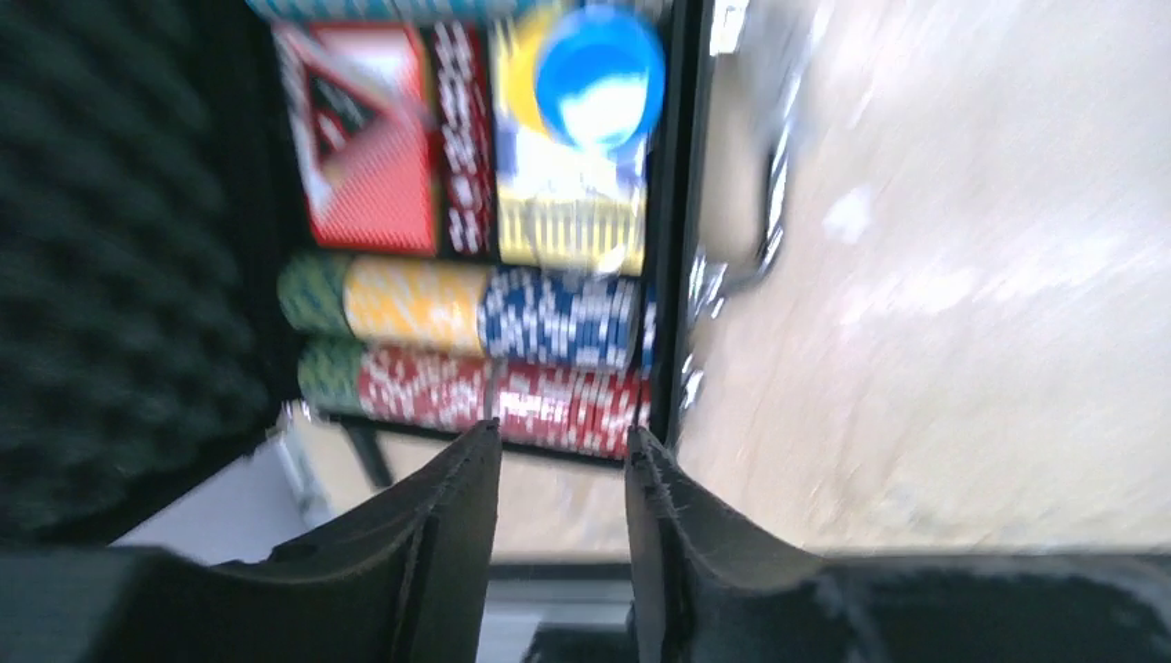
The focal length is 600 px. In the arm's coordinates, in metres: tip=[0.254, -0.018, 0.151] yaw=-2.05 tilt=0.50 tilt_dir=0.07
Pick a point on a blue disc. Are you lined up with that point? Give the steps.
Blue disc: at (599, 82)
Spot straight below the gripper: (648, 290)
Error right in the picture ≈ -0.021 m
Error up in the picture ≈ 0.080 m
Picture right, in the arm's axes = (cos(yaw), sin(yaw)) = (cos(-2.05), sin(-2.05)) = (-0.461, -0.887)
Picture up, in the arm's axes = (-sin(yaw), cos(yaw)) = (0.887, -0.461)
Move = error right × picture right + error up × picture up = -0.021 × (-0.461, -0.887) + 0.080 × (0.887, -0.461) = (0.081, -0.018) m
New position = tip + move = (0.254, -0.018) + (0.081, -0.018) = (0.335, -0.036) m
Length of the move = √(0.081² + (-0.018)²) = 0.083 m
Lined up (within 0.02 m)? 0.083 ≥ 0.02, so no
